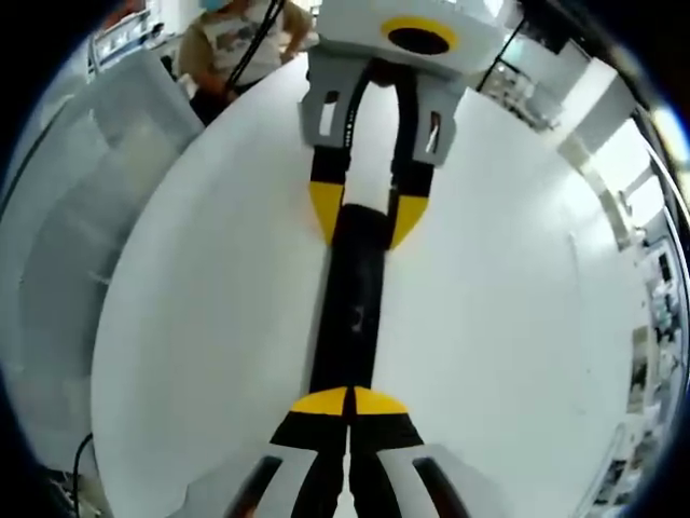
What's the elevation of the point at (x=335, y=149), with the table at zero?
66 millimetres

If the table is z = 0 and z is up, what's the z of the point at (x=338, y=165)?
59 millimetres

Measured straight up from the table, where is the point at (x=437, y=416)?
0 millimetres

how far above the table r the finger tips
17 millimetres

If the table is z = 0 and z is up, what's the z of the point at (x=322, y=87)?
98 millimetres

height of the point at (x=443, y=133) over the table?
88 millimetres

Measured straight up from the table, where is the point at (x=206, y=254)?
0 millimetres

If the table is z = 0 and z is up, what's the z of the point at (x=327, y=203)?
38 millimetres

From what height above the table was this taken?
152 millimetres

